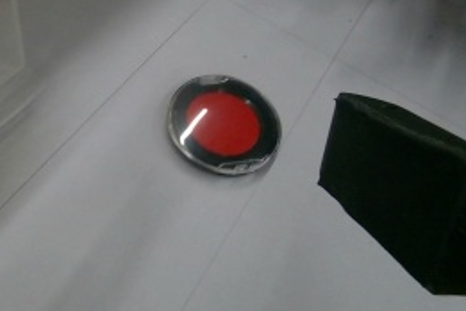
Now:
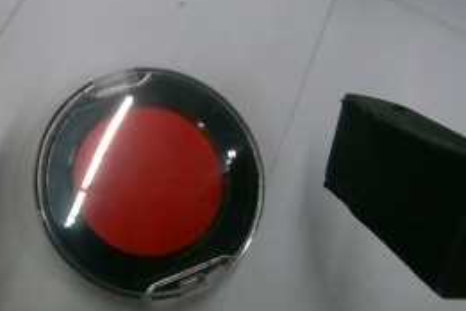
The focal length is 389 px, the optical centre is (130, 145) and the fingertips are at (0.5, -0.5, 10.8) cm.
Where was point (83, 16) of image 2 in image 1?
[194, 52]
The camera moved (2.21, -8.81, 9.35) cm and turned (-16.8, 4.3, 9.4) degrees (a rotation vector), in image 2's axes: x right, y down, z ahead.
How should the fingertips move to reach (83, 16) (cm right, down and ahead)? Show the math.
Match in image 1: (194, 52)
Lens distortion: small
With the camera's turn undone = (194, 52) rotated by (16.8, -4.3, -9.4) degrees = (142, -88)
Shift in y = -88 - 16 = -104 px
Pixels from centre = -88 - 145 = -233 px
Depth = (focal length * move down - pixels from centre * move ahead) / shift = (389 * (-8.81) - (-233) * 9.35) / (-104) = (-3427.09 - (-2178.55)) / (-104) = -1248.54 / (-104) = 12.0 cm
Right of the camera = (x - centre x) * depth / focal length = (83 - 130) * 12.0 / 389 = -1.4 cm
Down from the camera = (y - centre y) * depth / focal length = (16 - 145) * 12.0 / 389 = -4.0 cm
From the fingertips = (right, down, depth) - fingertips = (-1.4, -4.0, 12.0) - (0.5, -0.5, 10.8) = (-1.9, -3.5, 1.2) cm
Would the fingertips close on that exact spot? no
